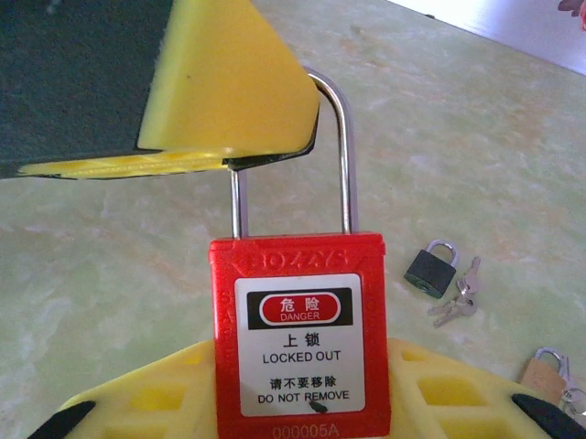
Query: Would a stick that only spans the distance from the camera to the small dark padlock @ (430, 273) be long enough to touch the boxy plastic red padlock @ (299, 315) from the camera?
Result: Yes.
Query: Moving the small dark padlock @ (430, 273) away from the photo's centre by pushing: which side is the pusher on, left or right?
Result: Left.
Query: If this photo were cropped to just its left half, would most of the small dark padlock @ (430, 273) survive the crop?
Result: No.
